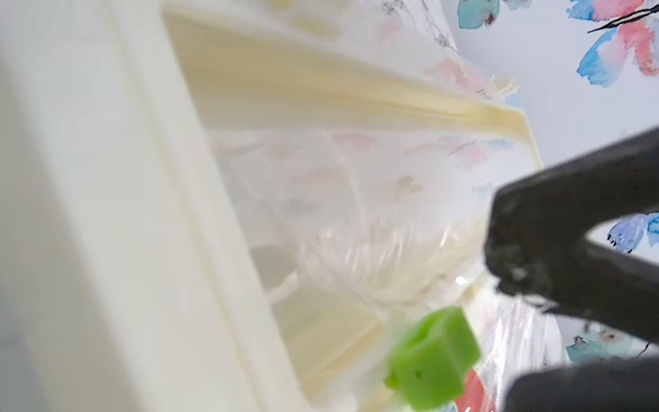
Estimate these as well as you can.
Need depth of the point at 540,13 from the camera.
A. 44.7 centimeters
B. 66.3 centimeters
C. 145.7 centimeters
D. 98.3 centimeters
B.

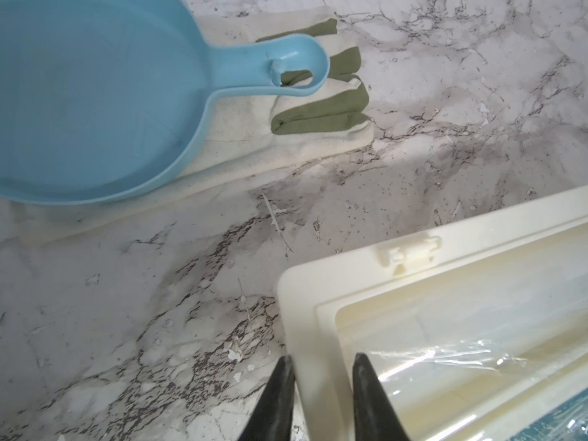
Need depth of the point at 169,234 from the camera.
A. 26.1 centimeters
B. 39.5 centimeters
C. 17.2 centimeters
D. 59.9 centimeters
C.

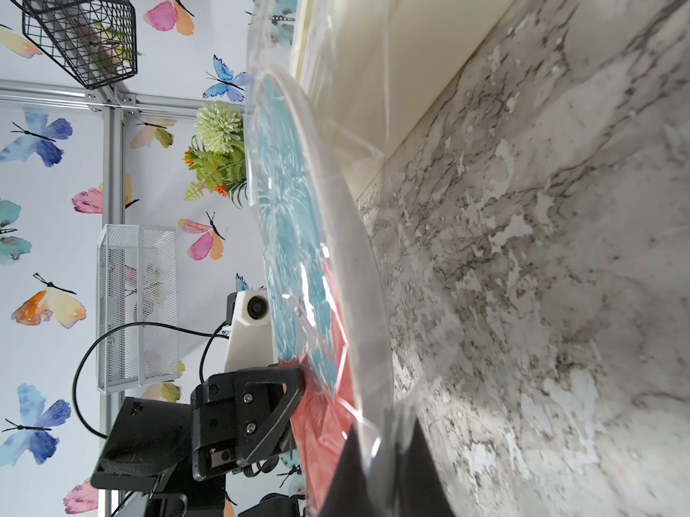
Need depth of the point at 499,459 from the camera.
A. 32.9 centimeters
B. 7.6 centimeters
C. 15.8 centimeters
C.

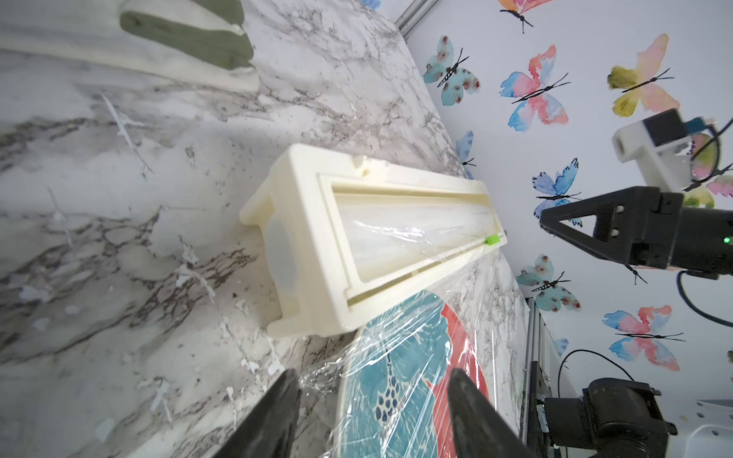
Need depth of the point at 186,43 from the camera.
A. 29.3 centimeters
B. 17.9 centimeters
B.

